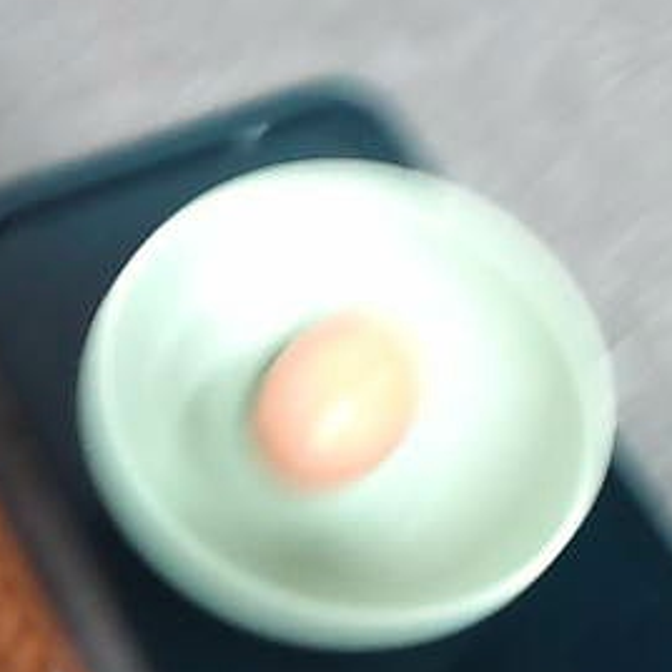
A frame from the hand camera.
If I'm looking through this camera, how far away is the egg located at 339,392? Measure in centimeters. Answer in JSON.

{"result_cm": 34.9}

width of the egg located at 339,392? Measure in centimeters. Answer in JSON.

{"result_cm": 5.8}

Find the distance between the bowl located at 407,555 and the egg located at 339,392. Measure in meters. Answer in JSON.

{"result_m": 0.057}

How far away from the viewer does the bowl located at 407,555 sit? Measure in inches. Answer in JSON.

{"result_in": 12.8}

